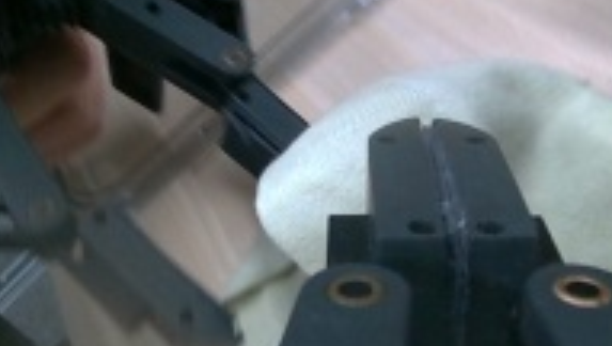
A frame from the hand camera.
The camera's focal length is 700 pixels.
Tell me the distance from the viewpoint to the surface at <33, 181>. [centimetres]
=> Roughly 14.7 centimetres from the viewpoint.
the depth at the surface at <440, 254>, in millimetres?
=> 76 millimetres from the camera.
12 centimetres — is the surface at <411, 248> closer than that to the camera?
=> yes
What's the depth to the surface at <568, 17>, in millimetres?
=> The camera is 190 millimetres from the surface at <568, 17>.
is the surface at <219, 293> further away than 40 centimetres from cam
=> no
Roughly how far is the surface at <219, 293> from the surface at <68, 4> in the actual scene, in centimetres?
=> Roughly 8.9 centimetres in a straight line.
